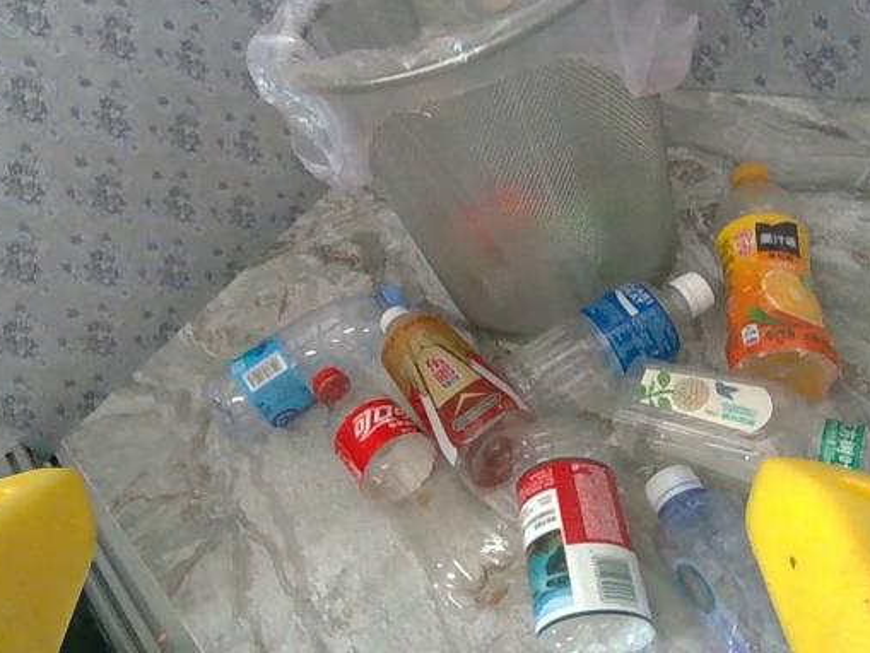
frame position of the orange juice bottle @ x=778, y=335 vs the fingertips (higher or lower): higher
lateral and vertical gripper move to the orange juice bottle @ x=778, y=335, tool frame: right: 225 millimetres; down: 154 millimetres
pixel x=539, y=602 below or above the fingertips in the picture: below
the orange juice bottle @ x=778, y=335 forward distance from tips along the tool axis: 275 millimetres
